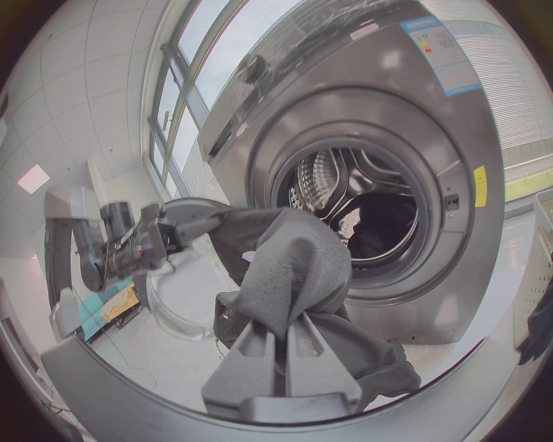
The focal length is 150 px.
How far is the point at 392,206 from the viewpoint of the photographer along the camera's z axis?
0.42 metres

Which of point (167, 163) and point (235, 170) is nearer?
point (235, 170)

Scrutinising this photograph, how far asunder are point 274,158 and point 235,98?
5.97 inches

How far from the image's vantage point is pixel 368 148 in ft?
0.57

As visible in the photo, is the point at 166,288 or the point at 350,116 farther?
the point at 166,288

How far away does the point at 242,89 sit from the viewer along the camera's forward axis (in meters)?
0.22

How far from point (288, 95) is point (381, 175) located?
374 mm

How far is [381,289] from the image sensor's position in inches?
10.43

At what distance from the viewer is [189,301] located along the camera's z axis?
363 mm

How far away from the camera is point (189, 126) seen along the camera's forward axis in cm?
148.7

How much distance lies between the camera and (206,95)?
43.33 inches

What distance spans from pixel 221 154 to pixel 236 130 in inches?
3.63

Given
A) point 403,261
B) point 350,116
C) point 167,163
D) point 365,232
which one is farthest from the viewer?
point 167,163

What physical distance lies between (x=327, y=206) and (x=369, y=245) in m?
0.23

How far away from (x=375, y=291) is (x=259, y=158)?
384mm

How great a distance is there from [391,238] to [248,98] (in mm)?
517

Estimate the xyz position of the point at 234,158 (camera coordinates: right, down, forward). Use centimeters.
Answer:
(-10.1, -14.9, 33.2)

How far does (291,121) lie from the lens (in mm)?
219

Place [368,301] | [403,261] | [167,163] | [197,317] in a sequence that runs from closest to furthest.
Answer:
1. [403,261]
2. [368,301]
3. [197,317]
4. [167,163]

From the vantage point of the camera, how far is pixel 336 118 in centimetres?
18.1

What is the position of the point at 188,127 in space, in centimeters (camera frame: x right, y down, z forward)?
(-111.1, -118.1, 150.8)

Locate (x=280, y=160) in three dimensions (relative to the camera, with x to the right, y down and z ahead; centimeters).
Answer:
(0.6, -11.7, 27.5)

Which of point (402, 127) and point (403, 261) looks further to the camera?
point (403, 261)
